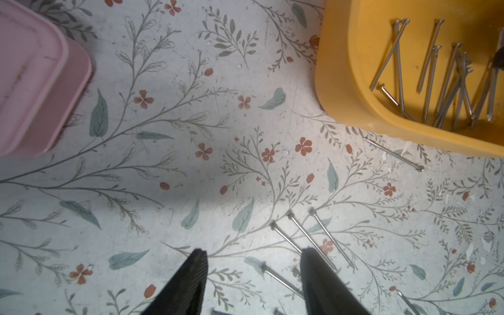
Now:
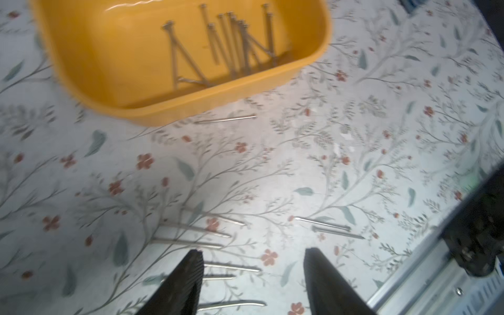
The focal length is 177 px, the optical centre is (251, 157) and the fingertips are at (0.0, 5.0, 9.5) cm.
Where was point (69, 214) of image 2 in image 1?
[221, 153]
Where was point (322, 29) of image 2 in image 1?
out of view
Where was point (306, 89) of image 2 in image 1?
[478, 172]
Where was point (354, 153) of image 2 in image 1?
[482, 267]
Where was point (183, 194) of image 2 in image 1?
[318, 200]
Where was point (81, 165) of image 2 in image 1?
[252, 113]
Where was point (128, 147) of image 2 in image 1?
[298, 123]
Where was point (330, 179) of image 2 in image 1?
[447, 276]
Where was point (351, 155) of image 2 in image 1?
[479, 267]
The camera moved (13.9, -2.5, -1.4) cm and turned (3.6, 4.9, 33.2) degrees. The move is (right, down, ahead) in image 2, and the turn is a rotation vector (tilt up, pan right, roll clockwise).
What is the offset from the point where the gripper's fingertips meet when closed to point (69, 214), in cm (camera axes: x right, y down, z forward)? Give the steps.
In image 1: (221, 153)
Lens distortion: small
With the camera's turn undone = (221, 153) rotated by (-3.6, -4.9, -33.2) degrees = (212, 185)
Shift in x = 212 - 69 = 143 px
Pixels from centre = 212 - 251 = -39 px
Depth = (focal length * move right - pixels from centre * move ahead) / shift = (177 * 13.9 - (-39) * (-1.4)) / 143 = (2460.3 - 54.6) / 143 = 2405.7 / 143 = 16.8 cm
Right of the camera ≈ -17.4 cm
Down from the camera ≈ 5.1 cm
Offset = (right, down, depth) - fingertips = (-17.4, 5.1, 16.8) - (0.0, 5.0, 9.5) = (-17.4, 0.1, 7.3) cm
Between the fingers? no
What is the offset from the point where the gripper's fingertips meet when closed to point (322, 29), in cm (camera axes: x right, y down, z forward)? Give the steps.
In image 1: out of view, so can't triangulate
Depth by eye ≈ 18.3 cm
Right of the camera ≈ 7.3 cm
Down from the camera ≈ -12.4 cm
Offset = (right, down, depth) - fingertips = (7.3, -12.4, 18.3) - (0.0, 5.0, 9.5) = (7.3, -17.4, 8.8) cm
Between the fingers? no
